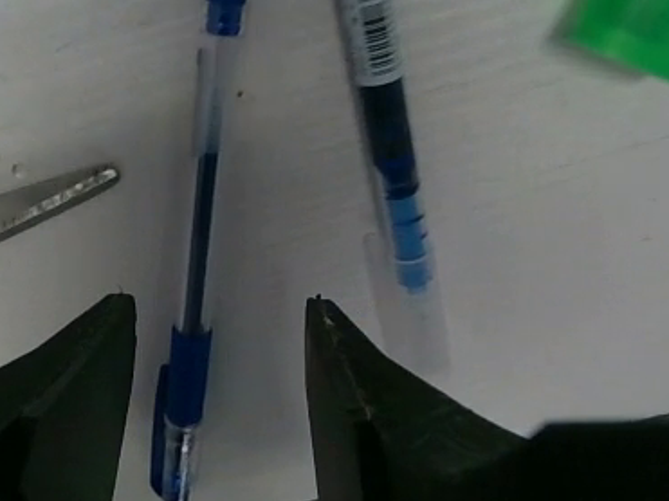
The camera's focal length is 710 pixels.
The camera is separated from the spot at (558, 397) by 21.6 cm.
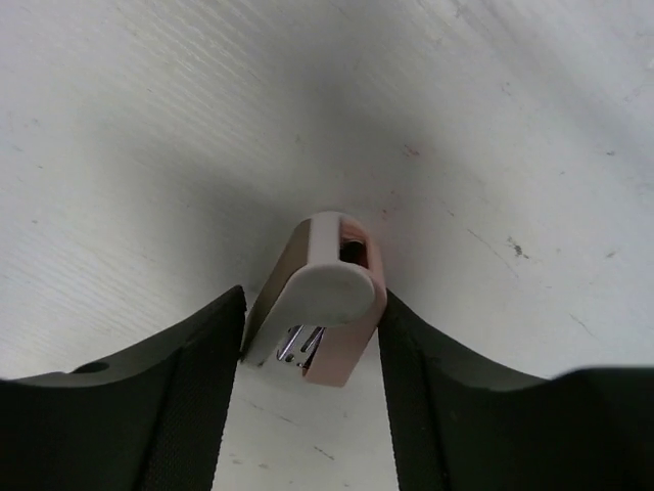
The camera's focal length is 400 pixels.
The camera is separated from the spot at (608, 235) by 12.9 cm.
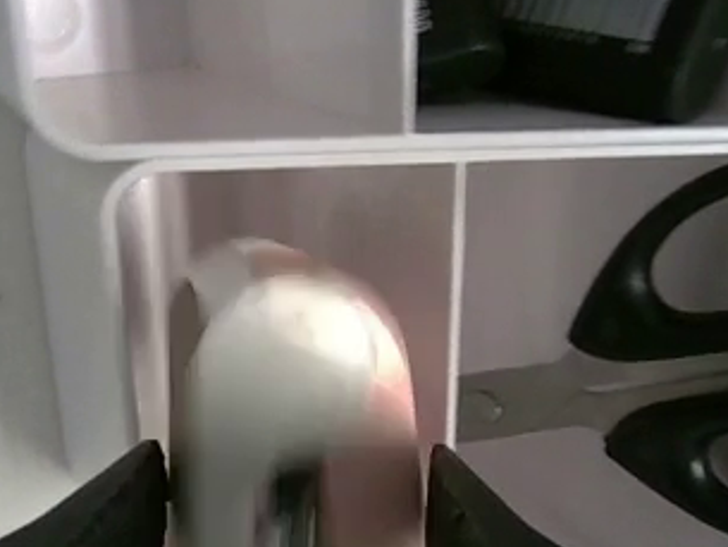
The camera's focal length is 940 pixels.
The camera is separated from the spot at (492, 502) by 11.6 cm.
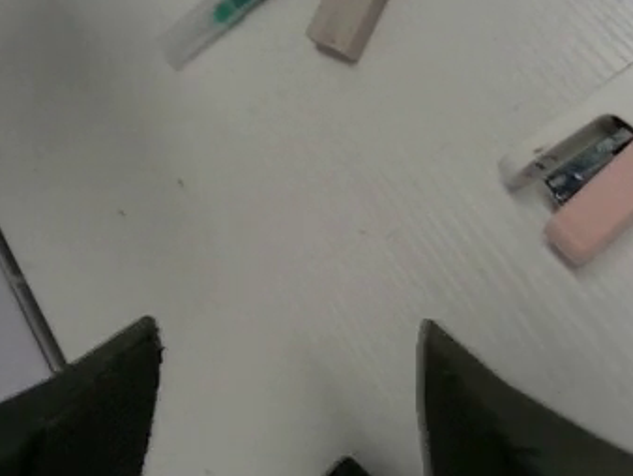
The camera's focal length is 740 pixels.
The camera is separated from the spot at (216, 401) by 30.9 cm.
